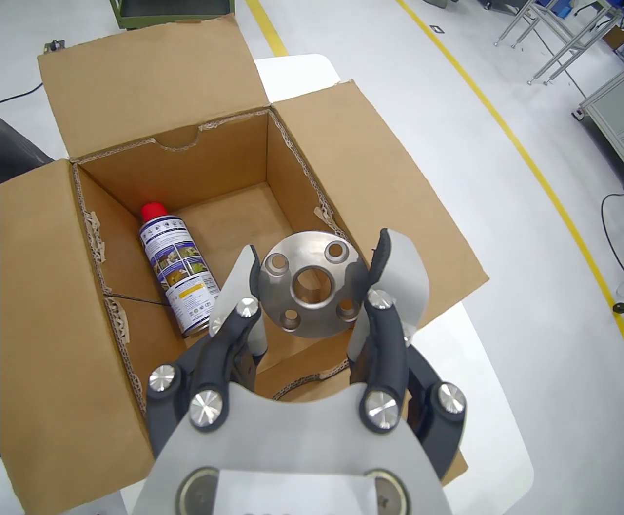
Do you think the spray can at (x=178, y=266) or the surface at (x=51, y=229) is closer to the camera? the surface at (x=51, y=229)
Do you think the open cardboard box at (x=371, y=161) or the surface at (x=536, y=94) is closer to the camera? the open cardboard box at (x=371, y=161)
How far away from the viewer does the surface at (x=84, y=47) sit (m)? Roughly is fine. 0.22m
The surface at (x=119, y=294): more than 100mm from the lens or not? yes
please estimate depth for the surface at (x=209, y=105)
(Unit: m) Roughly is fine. 0.25m
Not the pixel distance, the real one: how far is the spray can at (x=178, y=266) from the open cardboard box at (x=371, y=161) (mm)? 271mm
